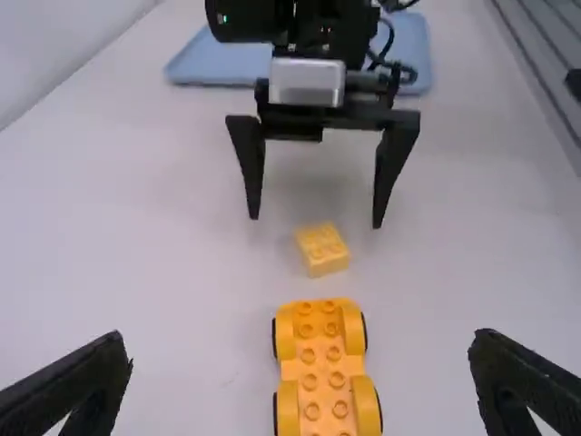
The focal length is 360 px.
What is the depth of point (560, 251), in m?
0.293
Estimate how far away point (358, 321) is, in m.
0.225
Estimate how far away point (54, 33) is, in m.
0.533
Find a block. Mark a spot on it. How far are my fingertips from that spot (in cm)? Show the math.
Where the fingertips would meet: pixel (300, 350), depth ≈ 9.5 cm
Block: pixel (325, 253), depth ≈ 28.1 cm
Ahead = object depth - fingertip depth = 28.1 - 9.5 = 18.6 cm
Right of the fingertips ≈ 2.1 cm
Down from the fingertips ≈ -0.9 cm
Total distance = √(ahead² + right² + down²) = √(18.6² + 2.1² + (-0.9)²) = 18.7 cm
